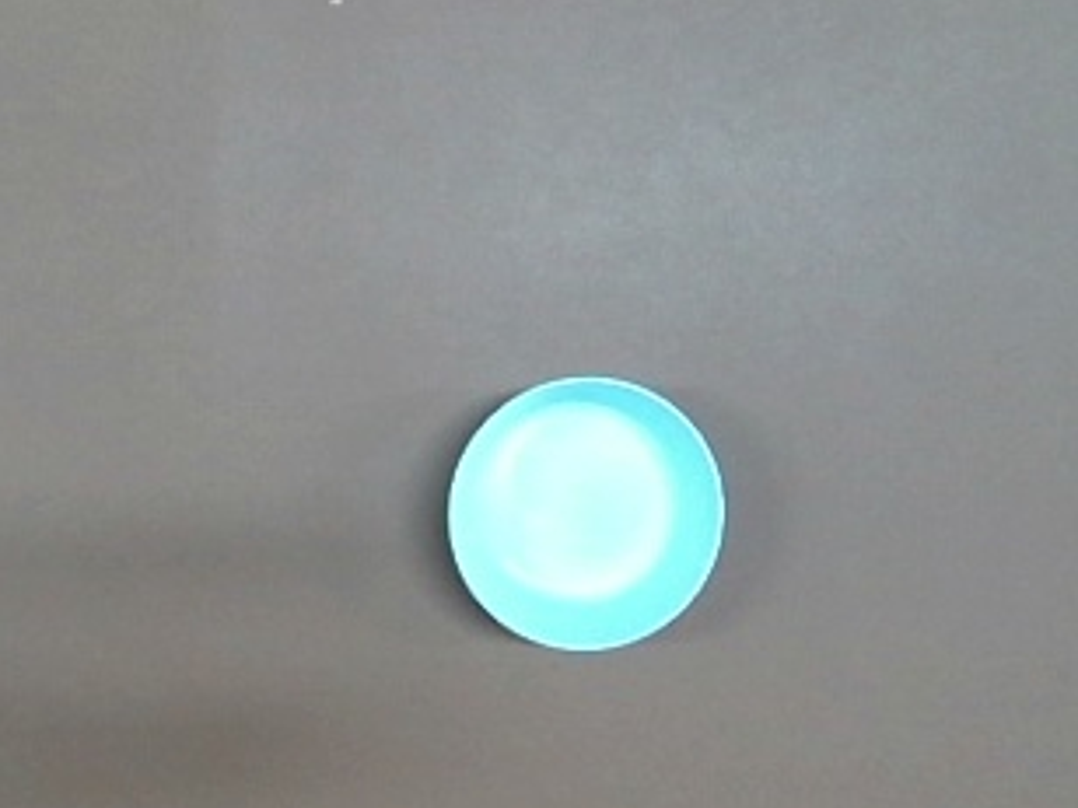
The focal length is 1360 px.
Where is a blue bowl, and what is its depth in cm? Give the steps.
Pixel: (589, 487)
Endpoints: (449, 514), (722, 514)
Span in the image = 722 − 449 = 273 px
Real span ≈ 11.8 cm
Distance from the camera = focal length × real span / span in the image = 1360 × 11.8 / 273 = 58.8 cm
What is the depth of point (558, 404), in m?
0.594
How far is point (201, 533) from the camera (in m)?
0.629
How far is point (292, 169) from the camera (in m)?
0.601
